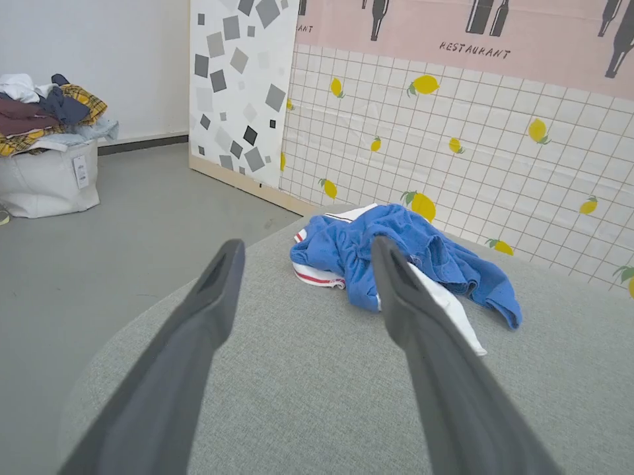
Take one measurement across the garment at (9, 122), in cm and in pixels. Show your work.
Real span ≈ 10.9 cm
Opposite edges: (6, 136), (14, 100)
Span in pixels = √((14 − 6)² + (136 − 100)²) = 37 px
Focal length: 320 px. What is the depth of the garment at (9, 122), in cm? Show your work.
Distance from the camera = focal length × real span / span in pixels = 320 × 10.9 / 37 = 94.3 cm
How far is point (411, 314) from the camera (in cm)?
7.8
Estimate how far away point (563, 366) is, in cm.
28.5
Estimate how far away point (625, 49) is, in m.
0.662
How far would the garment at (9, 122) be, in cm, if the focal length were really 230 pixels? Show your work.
Distance from the camera = focal length × real span / span in pixels = 230 × 10.9 / 37 = 67.8 cm
